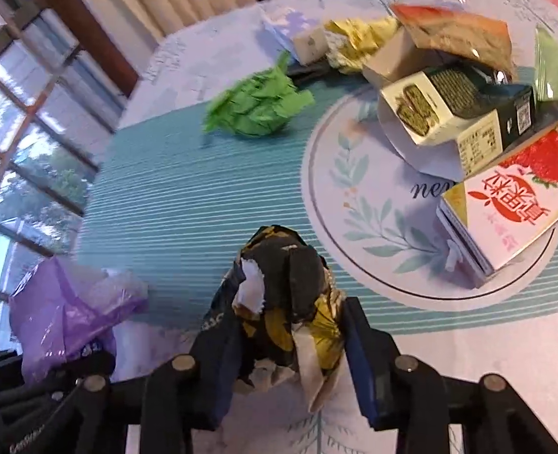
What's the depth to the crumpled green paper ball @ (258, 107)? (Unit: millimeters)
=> 218
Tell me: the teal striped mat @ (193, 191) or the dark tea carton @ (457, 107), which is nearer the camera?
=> dark tea carton
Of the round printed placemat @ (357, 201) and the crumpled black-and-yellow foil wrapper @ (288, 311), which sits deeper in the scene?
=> round printed placemat
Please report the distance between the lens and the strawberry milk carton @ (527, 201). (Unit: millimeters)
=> 122
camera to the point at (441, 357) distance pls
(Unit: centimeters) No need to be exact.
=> 14
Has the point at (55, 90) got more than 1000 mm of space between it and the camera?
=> no
